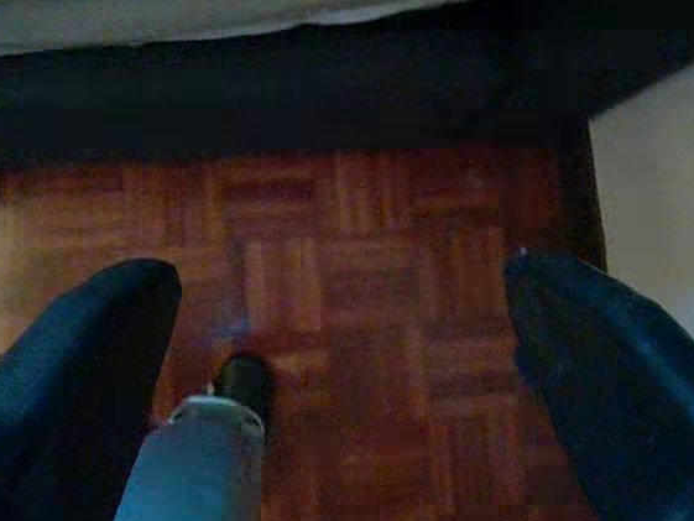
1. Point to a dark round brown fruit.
can't see any dark round brown fruit
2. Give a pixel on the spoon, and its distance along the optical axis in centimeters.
not in frame
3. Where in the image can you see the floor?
(x=353, y=259)
